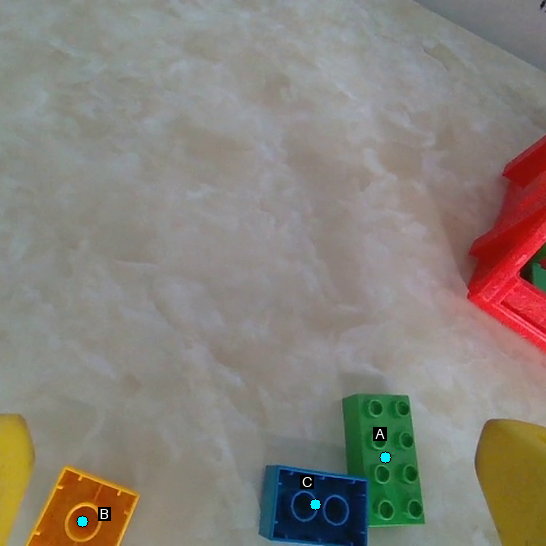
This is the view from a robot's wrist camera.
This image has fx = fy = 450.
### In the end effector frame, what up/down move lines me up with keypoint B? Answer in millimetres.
Down by 87 mm.

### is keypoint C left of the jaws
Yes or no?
No.

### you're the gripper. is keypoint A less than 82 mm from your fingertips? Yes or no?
No.

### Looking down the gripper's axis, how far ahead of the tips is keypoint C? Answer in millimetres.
72 mm.

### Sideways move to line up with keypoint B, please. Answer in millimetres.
Left by 66 mm.

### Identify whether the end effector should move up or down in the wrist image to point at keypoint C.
Down.

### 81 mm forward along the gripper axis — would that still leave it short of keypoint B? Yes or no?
No.

